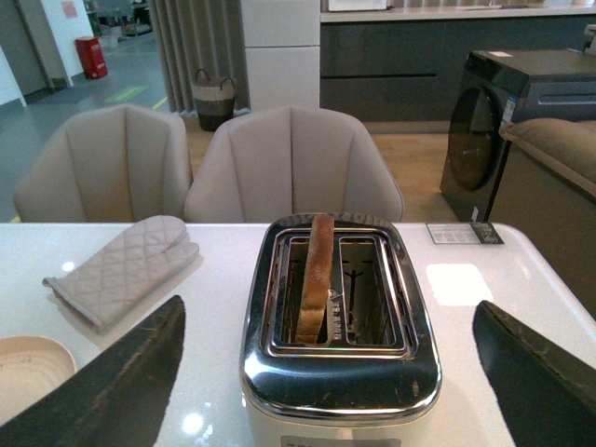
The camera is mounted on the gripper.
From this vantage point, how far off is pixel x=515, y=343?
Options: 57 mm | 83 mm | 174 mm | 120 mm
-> 83 mm
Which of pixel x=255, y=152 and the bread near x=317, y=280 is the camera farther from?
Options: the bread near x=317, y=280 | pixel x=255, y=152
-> pixel x=255, y=152
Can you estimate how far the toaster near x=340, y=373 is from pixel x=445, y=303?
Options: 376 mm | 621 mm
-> 376 mm
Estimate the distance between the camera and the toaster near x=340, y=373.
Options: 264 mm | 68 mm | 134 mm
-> 264 mm
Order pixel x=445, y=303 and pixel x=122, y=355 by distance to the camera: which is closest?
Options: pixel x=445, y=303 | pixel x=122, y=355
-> pixel x=122, y=355
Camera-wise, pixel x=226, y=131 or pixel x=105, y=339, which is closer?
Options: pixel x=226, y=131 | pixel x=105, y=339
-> pixel x=105, y=339
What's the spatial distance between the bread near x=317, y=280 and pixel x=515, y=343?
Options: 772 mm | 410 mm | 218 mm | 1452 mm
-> 218 mm
